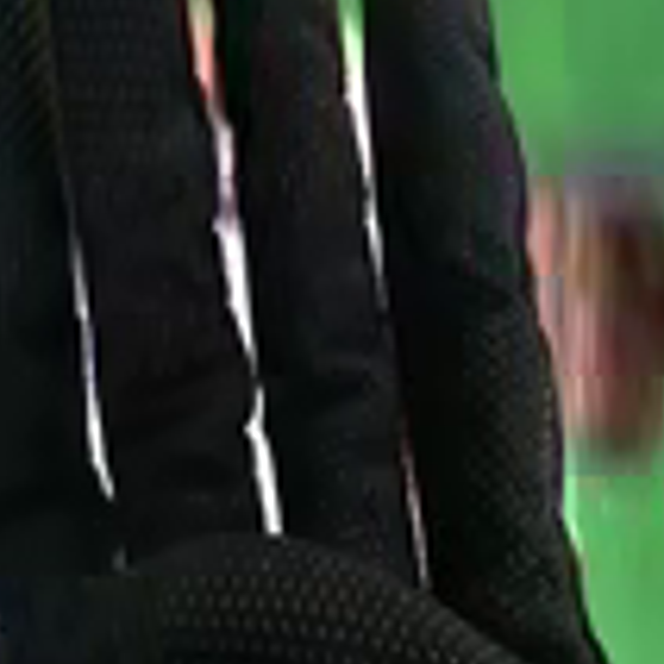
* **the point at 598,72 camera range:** 113.0 cm.
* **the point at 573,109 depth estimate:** 112.8 cm.
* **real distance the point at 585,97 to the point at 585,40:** 5.1 cm.
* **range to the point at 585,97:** 113.0 cm.
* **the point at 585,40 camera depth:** 113.5 cm.
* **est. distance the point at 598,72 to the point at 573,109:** 5.2 cm.
